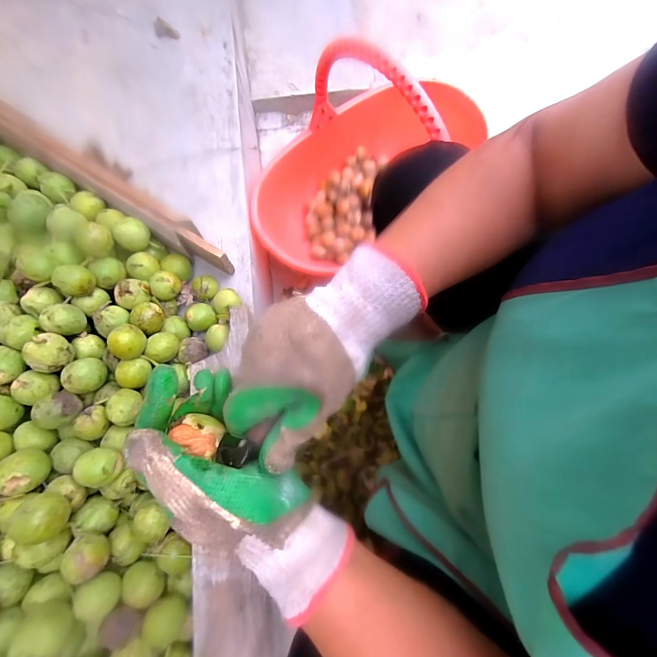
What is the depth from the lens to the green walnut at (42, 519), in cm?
34.2
